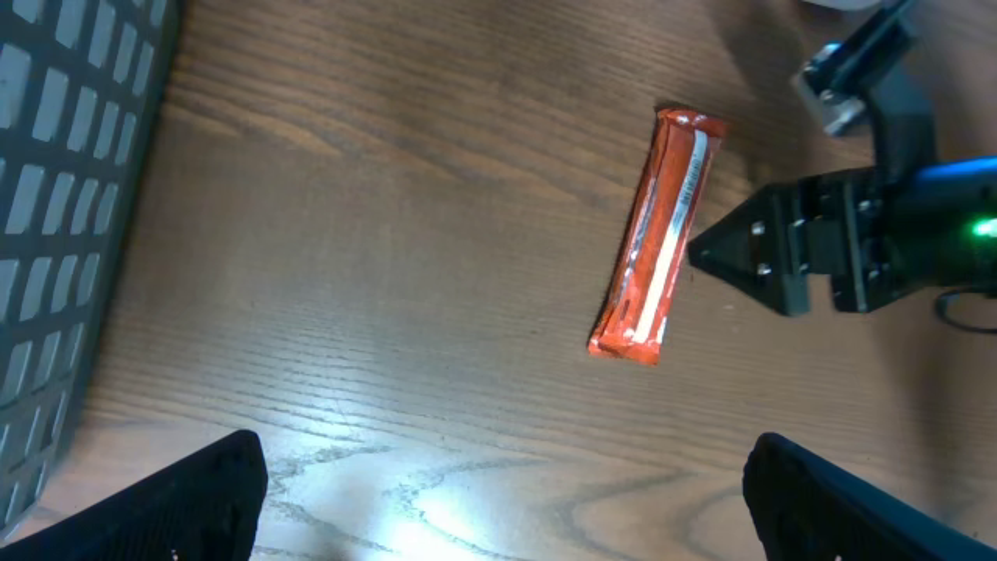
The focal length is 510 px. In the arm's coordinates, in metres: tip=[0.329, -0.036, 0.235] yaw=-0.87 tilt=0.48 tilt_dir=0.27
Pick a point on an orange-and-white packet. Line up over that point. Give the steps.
Orange-and-white packet: pixel (628, 334)
Where the gripper would land: (418, 323)
Error right in the image ≈ 0.142 m
Error up in the image ≈ -0.007 m
Image right, in the arm's axes = (cos(yaw), sin(yaw)) = (cos(-0.87), sin(-0.87)) = (0.645, -0.764)
Image up, in the arm's axes = (-sin(yaw), cos(yaw)) = (0.764, 0.645)
Move = error right × image right + error up × image up = 0.142 × (0.645, -0.764) + (-0.007) × (0.764, 0.645) = (0.086, -0.113) m
Target = tip + move = (0.329, -0.036) + (0.086, -0.113) = (0.415, -0.149) m
Distance to move = √(0.086² + (-0.113)²) = 0.142 m
Already lined up (within 0.02 m)? 0.142 ≥ 0.02, so no
